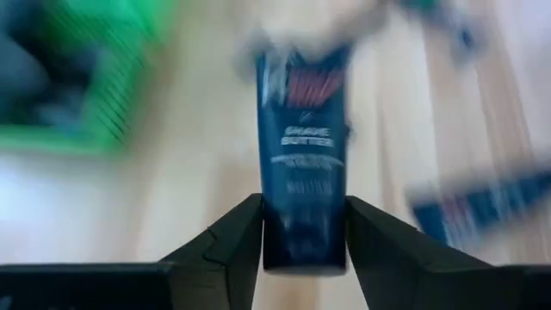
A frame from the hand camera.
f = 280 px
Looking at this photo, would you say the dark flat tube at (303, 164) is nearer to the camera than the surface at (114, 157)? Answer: Yes.
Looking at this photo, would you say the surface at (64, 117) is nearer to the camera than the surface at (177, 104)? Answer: Yes.
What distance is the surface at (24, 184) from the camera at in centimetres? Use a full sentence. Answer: Measured from the camera, the surface at (24, 184) is 21.9 centimeters away.
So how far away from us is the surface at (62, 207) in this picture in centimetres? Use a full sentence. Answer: The surface at (62, 207) sits 21.2 centimeters from the camera.
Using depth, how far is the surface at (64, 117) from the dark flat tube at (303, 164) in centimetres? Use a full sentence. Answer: The real-world distance between the surface at (64, 117) and the dark flat tube at (303, 164) is approximately 18.6 centimeters.
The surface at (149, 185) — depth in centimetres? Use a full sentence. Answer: The distance from the camera to the surface at (149, 185) is 21.7 centimeters.
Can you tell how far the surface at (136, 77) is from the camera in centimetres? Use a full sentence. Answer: The distance from the camera to the surface at (136, 77) is 22.6 centimeters.
